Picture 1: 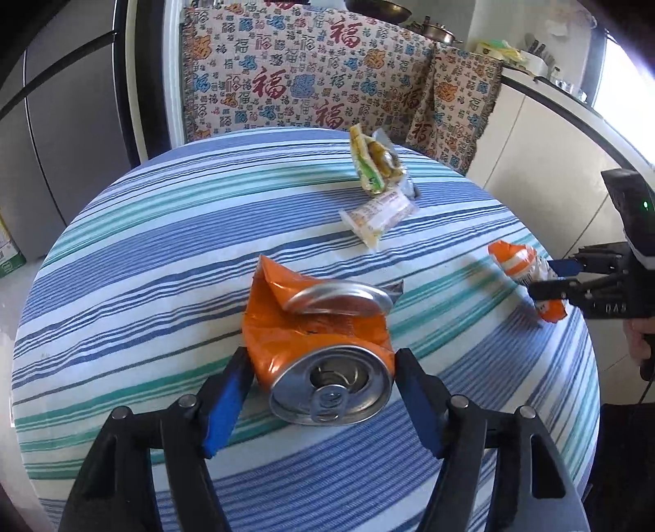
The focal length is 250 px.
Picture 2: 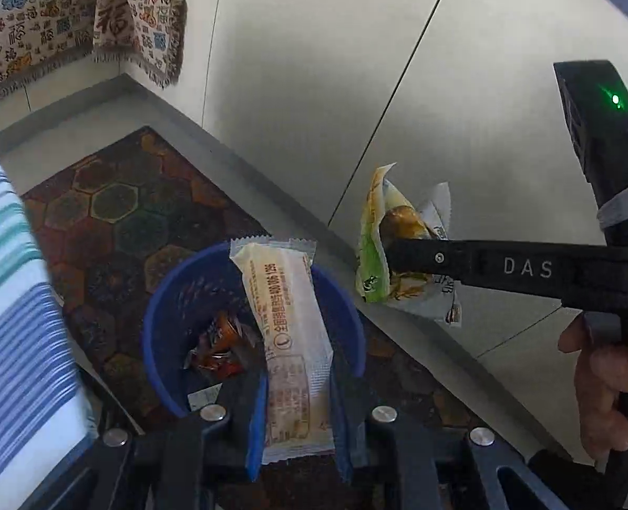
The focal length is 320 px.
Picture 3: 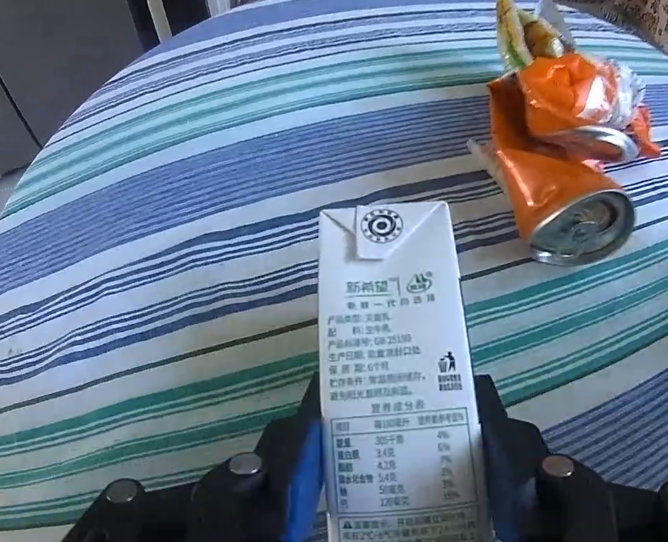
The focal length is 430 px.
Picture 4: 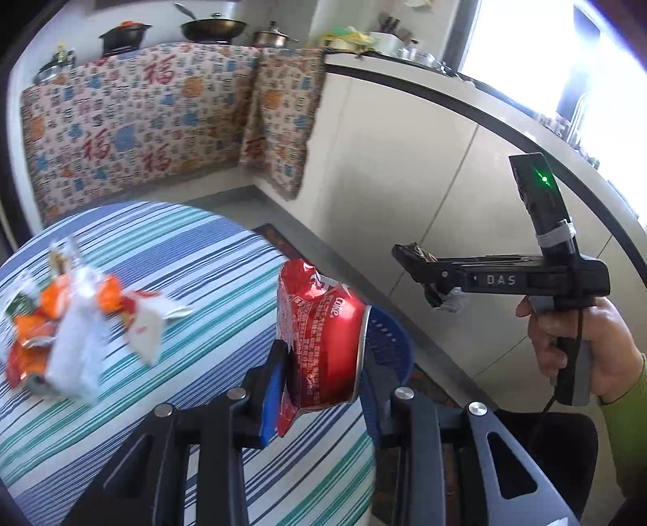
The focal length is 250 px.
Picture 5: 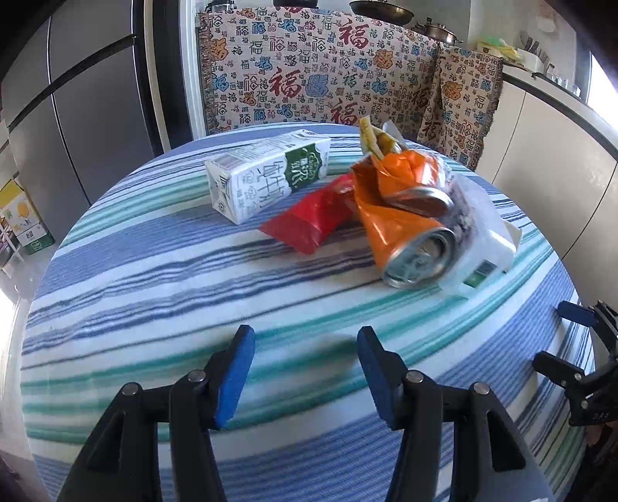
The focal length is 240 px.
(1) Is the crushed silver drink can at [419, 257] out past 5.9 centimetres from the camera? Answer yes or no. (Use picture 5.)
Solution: yes
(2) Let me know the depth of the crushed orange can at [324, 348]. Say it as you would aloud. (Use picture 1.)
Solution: ten centimetres
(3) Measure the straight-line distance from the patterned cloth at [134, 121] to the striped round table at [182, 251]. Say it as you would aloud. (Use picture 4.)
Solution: sixty-nine centimetres
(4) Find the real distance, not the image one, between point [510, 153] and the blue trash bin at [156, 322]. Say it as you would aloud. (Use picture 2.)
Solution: forty-seven centimetres
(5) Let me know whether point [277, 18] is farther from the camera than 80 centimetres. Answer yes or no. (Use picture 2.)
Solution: no
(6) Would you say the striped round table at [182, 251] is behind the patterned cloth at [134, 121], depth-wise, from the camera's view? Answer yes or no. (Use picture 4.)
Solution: no
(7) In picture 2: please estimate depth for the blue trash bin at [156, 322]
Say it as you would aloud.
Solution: thirty-one centimetres
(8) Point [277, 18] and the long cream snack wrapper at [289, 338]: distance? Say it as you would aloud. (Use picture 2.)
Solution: fifty-two centimetres
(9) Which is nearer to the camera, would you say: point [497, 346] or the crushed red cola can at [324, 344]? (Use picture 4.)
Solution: the crushed red cola can at [324, 344]
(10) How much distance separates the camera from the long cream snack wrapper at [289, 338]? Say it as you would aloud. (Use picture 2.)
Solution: twelve centimetres
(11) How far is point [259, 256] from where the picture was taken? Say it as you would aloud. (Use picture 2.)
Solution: thirteen centimetres
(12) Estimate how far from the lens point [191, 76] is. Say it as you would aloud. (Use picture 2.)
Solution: sixty-three centimetres
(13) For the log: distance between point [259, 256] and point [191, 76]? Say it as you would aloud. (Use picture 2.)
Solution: seventy centimetres
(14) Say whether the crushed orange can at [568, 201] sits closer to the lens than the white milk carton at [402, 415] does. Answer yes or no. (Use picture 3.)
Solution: no
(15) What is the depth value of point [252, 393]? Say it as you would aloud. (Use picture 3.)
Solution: sixteen centimetres
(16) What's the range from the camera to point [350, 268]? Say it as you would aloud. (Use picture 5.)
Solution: sixteen centimetres
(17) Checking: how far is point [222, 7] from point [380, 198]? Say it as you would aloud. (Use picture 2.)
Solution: fifty-seven centimetres
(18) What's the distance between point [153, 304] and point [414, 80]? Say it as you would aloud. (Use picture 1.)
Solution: one hundred eleven centimetres
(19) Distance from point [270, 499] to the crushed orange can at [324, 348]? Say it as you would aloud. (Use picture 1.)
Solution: eight centimetres
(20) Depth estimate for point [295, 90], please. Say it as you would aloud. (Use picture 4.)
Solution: sixty-seven centimetres
